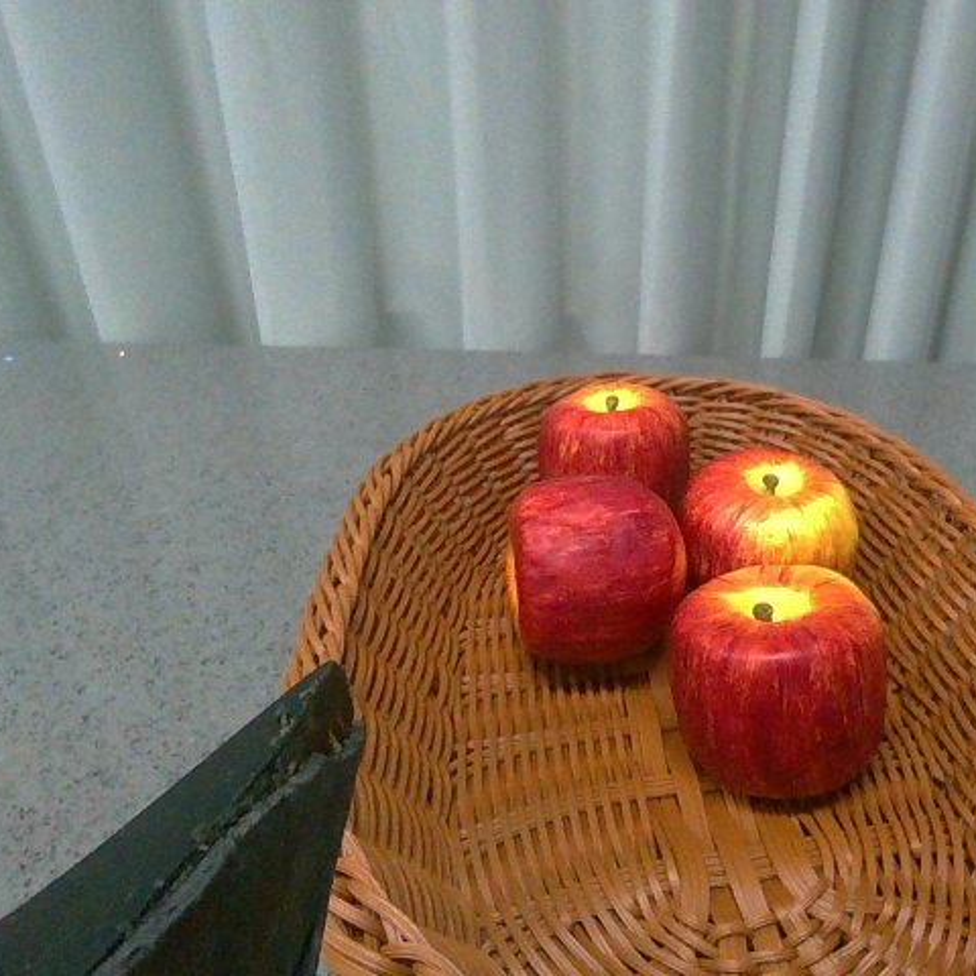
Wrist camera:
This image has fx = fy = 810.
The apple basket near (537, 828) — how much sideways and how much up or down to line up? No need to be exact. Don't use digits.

left by three centimetres / down by fourteen centimetres

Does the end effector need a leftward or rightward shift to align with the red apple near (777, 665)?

right

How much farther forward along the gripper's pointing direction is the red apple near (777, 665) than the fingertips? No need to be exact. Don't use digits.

ten centimetres

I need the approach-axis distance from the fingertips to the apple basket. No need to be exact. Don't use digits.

nine centimetres

